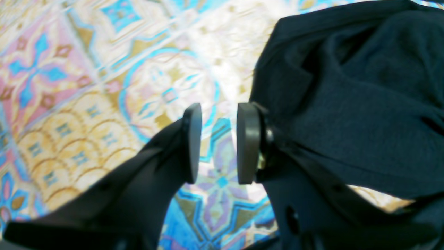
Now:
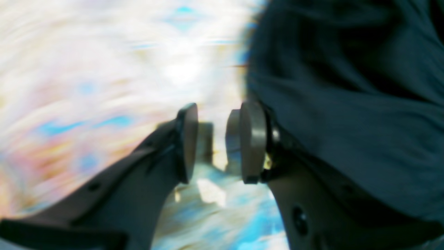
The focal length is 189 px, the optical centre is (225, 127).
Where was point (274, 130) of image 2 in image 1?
on the gripper
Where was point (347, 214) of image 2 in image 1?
on the gripper
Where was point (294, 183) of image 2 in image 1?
on the gripper
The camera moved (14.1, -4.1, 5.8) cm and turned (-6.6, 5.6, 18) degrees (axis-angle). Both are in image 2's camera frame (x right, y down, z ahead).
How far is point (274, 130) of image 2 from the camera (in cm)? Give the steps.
Match in image 1: it moves with the camera, so can't triangulate
Depth ≈ 8.7 cm
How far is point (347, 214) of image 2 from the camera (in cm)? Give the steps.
Match in image 1: it moves with the camera, so can't triangulate
Depth ≈ 5.1 cm
